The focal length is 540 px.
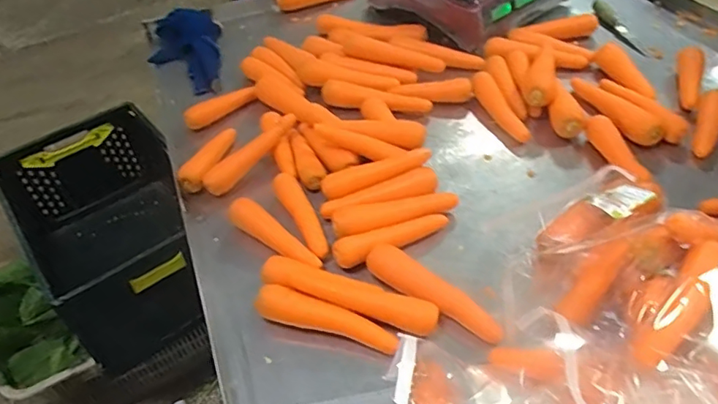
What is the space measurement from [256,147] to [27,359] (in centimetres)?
95.1

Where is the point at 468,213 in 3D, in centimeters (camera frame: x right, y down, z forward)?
(15.5, 1.6, 76.2)

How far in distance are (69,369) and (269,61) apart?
0.85 metres

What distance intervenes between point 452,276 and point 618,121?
385mm

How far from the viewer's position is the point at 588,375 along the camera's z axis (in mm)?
475

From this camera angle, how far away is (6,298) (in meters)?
1.41

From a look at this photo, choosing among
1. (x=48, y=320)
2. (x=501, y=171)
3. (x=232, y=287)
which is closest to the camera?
(x=232, y=287)

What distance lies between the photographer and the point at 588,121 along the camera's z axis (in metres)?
0.84

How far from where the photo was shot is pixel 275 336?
0.63 m

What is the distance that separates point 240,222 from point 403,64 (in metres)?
0.48

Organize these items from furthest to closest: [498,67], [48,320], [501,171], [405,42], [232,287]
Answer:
[48,320] > [405,42] > [498,67] > [501,171] > [232,287]

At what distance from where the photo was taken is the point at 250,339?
25.34 inches

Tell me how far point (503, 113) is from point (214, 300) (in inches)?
21.95

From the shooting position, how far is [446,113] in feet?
3.06

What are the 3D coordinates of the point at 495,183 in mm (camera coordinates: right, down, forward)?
(205, -28, 807)

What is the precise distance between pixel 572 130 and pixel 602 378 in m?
0.47

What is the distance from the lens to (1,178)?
1421 millimetres

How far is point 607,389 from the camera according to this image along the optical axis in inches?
18.47

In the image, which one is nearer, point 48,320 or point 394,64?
point 394,64

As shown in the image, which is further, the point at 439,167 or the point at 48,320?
the point at 48,320

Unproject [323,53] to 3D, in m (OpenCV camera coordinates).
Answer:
(-0.068, -0.282, 1.021)

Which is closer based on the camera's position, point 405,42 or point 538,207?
point 538,207

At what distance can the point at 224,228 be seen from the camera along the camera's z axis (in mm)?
755
